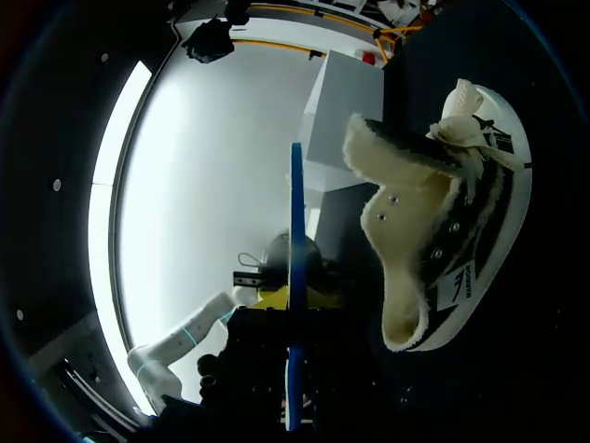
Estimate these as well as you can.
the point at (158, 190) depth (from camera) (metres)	1.44
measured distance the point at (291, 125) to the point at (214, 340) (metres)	2.07
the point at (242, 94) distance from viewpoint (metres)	1.44
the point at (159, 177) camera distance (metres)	1.43
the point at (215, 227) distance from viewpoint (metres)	1.53
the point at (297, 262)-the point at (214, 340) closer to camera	point at (297, 262)
